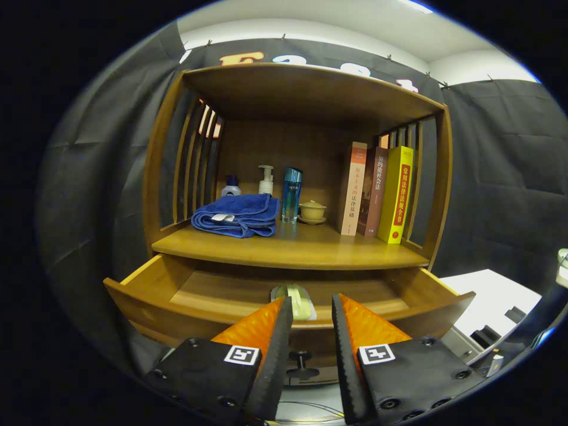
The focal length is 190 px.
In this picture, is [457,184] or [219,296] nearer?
[219,296]

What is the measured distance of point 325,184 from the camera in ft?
2.217

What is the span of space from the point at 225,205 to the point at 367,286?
0.432 m

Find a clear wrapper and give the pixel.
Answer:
(297, 299)

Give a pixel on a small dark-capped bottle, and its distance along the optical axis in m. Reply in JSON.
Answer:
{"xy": [231, 186], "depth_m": 0.632}

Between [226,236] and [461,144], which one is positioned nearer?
[226,236]

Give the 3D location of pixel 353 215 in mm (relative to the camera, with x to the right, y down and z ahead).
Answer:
(186, 5, 497)

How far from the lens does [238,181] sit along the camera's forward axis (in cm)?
67.0

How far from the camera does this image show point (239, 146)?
648 millimetres

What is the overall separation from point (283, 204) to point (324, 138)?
315 millimetres

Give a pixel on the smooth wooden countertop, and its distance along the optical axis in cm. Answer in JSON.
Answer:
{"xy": [306, 251], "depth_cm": 36.3}

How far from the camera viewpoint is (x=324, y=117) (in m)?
0.543

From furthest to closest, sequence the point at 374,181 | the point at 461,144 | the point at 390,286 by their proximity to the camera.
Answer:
the point at 461,144 → the point at 374,181 → the point at 390,286

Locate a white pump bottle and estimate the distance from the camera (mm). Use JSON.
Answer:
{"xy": [265, 179], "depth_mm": 634}

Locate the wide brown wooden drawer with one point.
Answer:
(164,313)

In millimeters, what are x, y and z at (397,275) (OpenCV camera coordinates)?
(278, 179, 399)

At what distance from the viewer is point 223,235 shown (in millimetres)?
418

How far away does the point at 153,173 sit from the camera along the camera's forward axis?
11.72 inches

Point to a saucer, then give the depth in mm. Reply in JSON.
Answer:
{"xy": [312, 222], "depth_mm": 606}

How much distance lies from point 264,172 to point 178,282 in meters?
0.460

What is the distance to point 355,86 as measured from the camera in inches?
12.58

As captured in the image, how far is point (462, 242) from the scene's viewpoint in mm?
962

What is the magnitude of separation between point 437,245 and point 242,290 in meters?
0.436
